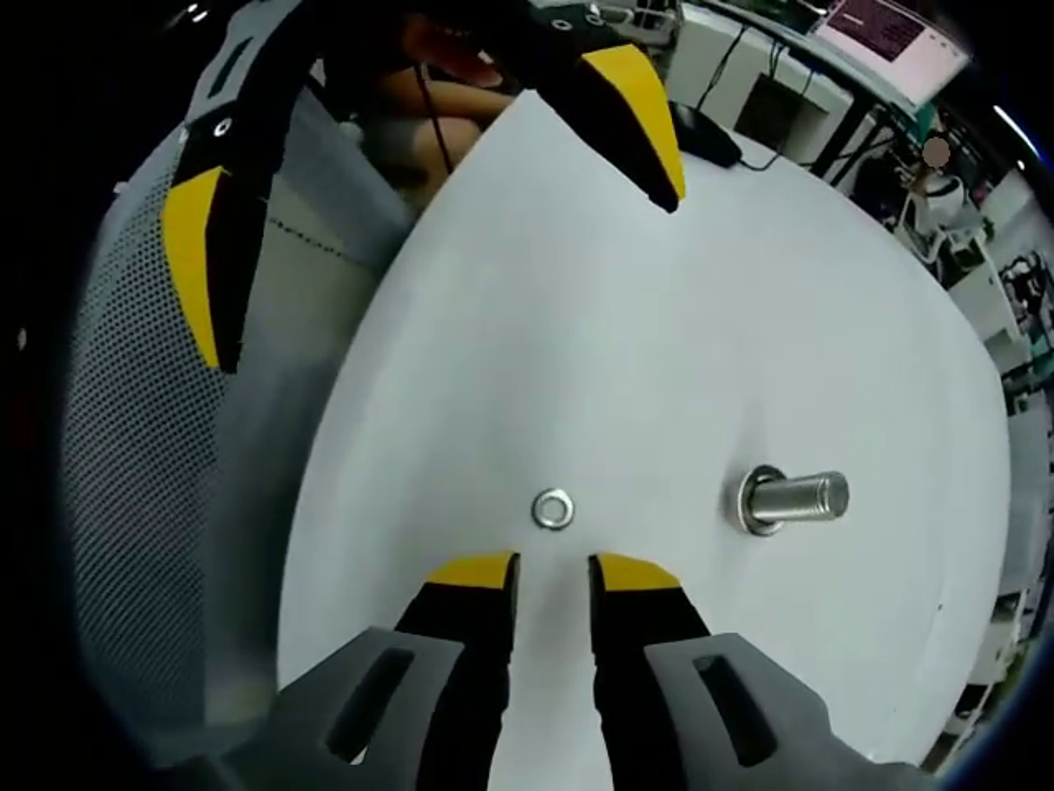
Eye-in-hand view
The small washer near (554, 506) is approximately 1.9 cm in width.
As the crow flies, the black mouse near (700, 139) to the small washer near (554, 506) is 32.3 cm.
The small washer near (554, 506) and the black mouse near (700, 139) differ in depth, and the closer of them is the small washer.
